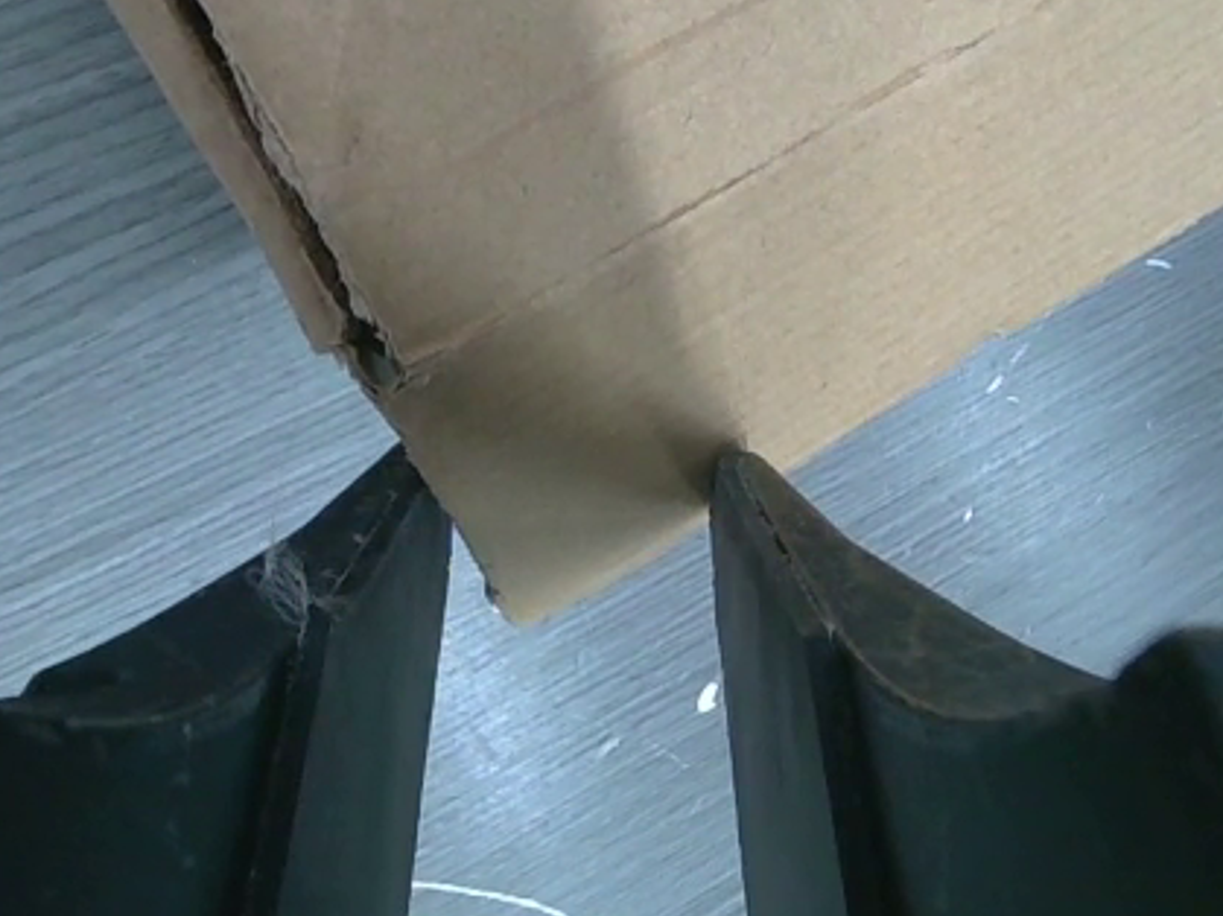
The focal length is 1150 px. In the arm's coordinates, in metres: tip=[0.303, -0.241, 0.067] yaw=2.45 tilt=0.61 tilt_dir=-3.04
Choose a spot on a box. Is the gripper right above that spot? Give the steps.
Box: pixel (681, 24)
Spot straight below the gripper: (570, 452)
Gap right in the image ≈ 0.003 m
Gap up in the image ≈ 0.059 m
Image right, in the arm's axes = (cos(yaw), sin(yaw)) = (cos(2.45), sin(2.45)) = (-0.770, 0.638)
Image up, in the arm's axes = (-sin(yaw), cos(yaw)) = (-0.638, -0.770)
Move = gap right · image right + gap up · image up = 0.003 · (-0.770, 0.638) + 0.059 · (-0.638, -0.770) = (-0.040, -0.044) m
Target = tip + move = (0.303, -0.241) + (-0.040, -0.044) = (0.263, -0.285) m
Length of the move = √((-0.040)² + (-0.044)²) = 0.059 m
Lined up (within 0.02 m)? 0.059 ≥ 0.02, so no
